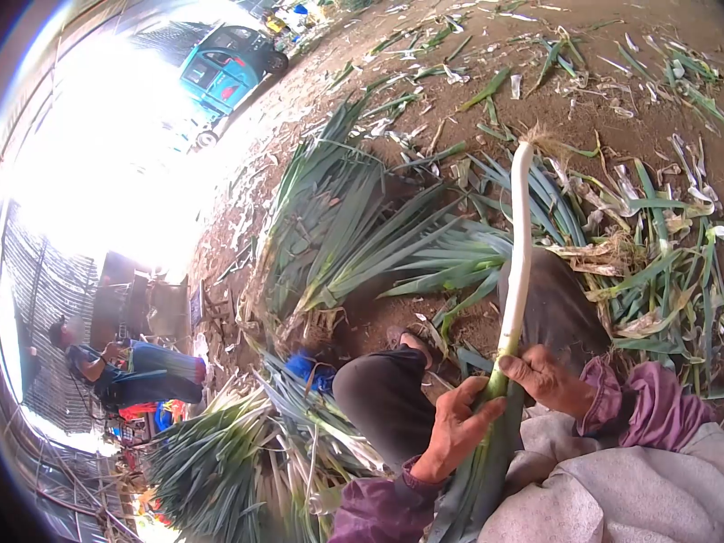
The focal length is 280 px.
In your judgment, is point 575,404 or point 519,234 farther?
point 519,234

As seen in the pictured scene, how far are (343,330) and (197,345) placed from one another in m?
1.716

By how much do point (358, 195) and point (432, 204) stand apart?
11.09 inches

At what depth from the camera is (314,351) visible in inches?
41.78

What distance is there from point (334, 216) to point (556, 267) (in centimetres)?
85.6

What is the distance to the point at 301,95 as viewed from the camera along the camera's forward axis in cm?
248.8

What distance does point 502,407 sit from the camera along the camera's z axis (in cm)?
26.0

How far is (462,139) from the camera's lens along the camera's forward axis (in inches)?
39.84

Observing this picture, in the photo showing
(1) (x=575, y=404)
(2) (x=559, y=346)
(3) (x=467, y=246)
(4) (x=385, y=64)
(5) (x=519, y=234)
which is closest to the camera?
(1) (x=575, y=404)

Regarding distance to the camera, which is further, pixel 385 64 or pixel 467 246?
pixel 385 64

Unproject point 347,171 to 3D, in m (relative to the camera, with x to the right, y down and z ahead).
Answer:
(-0.064, -0.389, 1.044)

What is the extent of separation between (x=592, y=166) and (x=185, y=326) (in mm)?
3456

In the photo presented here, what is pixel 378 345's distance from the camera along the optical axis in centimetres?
97.5

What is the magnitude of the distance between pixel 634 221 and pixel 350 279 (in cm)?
100.0

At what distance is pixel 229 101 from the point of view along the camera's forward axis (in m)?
3.737

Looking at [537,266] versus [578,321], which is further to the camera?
[537,266]

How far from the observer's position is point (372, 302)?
3.353ft

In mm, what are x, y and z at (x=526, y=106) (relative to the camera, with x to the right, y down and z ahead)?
(663, -711, 866)

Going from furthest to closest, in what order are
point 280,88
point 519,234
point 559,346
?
point 280,88, point 559,346, point 519,234

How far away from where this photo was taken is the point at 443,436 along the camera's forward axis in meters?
0.259

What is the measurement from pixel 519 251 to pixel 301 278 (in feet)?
3.090

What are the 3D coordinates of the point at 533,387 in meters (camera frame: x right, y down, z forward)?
(0.178, 0.123, 0.235)

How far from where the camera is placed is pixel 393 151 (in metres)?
1.245
